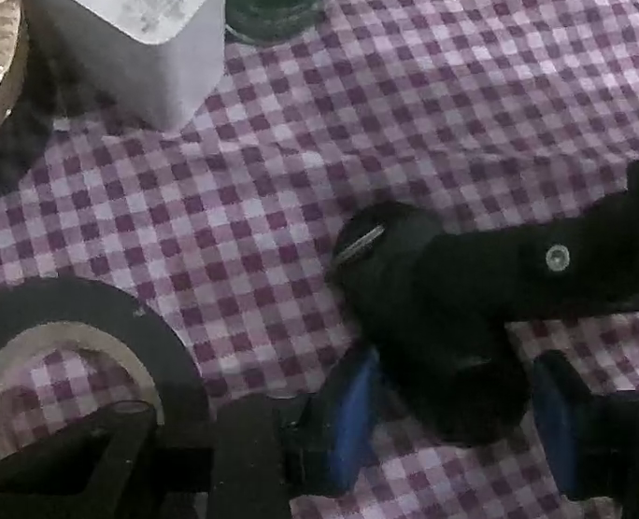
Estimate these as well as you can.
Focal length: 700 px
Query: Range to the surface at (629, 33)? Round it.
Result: approx. 8in
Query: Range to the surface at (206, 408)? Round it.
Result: approx. 6in
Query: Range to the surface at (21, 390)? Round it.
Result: approx. 6in
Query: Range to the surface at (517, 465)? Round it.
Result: approx. 7in
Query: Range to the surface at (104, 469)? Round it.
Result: approx. 3in
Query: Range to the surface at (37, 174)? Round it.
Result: approx. 7in
